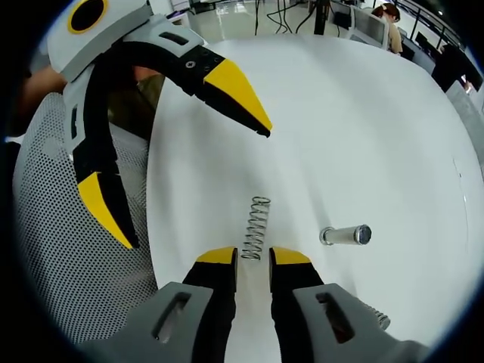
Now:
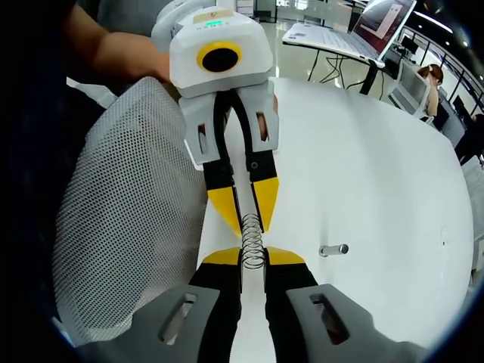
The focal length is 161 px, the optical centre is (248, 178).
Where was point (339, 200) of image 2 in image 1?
[328, 151]
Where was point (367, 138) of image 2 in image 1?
[339, 72]
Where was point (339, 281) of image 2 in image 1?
[361, 271]
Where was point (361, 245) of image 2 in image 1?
[379, 209]
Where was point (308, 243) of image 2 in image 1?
[299, 232]
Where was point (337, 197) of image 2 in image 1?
[324, 148]
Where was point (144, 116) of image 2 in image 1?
[53, 135]
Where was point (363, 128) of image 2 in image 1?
[330, 63]
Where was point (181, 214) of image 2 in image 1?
hidden
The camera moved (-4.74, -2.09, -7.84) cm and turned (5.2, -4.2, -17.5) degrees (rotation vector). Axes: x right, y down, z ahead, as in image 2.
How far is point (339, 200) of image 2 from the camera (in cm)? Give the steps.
In image 1: (328, 151)
Lens distortion: too large to triangulate
Depth ≈ 22.2 cm
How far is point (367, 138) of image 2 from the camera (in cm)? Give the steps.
In image 1: (339, 72)
Lens distortion: too large to triangulate
Depth ≈ 28.2 cm
